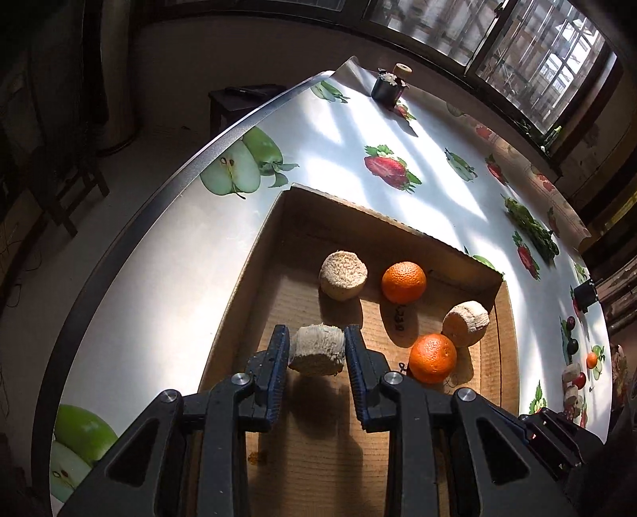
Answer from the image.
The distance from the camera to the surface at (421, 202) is 0.248 meters.
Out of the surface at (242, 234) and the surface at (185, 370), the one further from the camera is the surface at (242, 234).
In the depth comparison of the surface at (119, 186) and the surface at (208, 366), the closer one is the surface at (208, 366).
